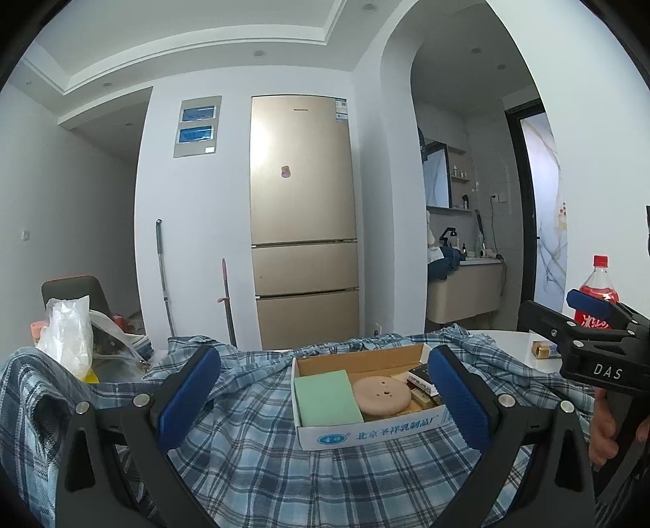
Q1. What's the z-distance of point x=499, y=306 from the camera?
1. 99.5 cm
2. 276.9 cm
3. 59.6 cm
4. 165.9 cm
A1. 4

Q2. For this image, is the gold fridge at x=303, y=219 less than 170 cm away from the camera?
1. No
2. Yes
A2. 2

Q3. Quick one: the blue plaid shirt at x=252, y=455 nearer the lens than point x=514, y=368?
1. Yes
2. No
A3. 1

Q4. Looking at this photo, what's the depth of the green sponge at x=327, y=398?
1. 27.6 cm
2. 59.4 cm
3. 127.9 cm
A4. 1

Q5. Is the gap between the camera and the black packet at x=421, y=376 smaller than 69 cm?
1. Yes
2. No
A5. 1

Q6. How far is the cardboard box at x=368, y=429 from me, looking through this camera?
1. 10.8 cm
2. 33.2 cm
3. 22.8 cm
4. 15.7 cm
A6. 3

